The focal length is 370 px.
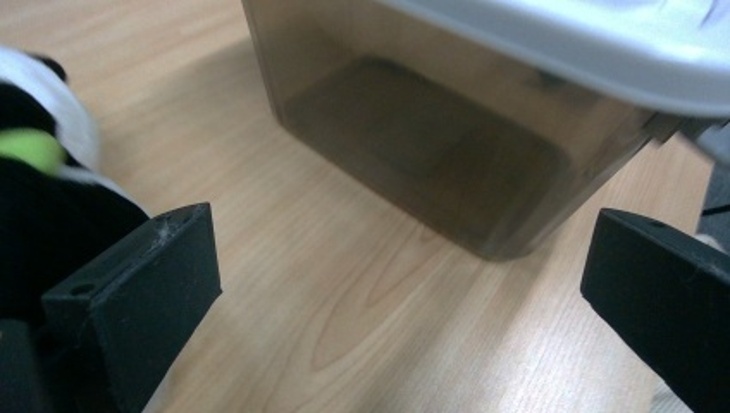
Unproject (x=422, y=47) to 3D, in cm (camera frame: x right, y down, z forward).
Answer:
(2.3, -6.0, 14.1)

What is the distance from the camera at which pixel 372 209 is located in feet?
0.723

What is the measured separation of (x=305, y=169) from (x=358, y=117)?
0.058 metres

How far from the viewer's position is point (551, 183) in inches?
5.86

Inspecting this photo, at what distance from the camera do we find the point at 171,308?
6.7 cm

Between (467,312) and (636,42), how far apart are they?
0.133 metres

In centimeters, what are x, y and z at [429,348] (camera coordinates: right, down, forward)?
(3.1, 6.6, 17.4)

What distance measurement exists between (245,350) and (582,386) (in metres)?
0.154

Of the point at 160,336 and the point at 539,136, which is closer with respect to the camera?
the point at 160,336

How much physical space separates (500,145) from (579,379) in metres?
0.115

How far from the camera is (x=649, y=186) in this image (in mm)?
250

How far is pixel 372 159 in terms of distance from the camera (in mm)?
210

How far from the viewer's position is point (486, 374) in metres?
0.168

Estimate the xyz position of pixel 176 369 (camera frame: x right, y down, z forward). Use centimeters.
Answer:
(-8.1, 7.1, 16.0)

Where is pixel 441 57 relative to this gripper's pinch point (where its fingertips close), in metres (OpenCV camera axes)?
(0.019, -0.062, 0.027)

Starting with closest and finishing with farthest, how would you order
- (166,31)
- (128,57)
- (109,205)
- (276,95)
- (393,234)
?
(109,205), (393,234), (276,95), (128,57), (166,31)

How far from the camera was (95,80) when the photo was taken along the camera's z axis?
276mm

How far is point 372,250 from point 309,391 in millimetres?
77

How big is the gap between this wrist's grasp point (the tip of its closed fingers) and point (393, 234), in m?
0.099

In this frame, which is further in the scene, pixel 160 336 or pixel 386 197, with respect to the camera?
pixel 386 197

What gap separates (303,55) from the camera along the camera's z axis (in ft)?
0.628

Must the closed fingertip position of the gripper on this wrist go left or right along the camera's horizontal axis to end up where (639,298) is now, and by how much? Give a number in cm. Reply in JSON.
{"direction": "right", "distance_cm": 4.2}

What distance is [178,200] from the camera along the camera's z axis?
0.703 feet

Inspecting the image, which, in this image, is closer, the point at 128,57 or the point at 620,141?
the point at 620,141

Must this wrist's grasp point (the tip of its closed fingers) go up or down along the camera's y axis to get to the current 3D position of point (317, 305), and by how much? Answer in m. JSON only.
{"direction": "down", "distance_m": 0.042}

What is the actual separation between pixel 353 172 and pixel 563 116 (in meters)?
0.130

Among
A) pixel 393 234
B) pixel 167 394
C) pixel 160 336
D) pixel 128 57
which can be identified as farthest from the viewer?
pixel 128 57
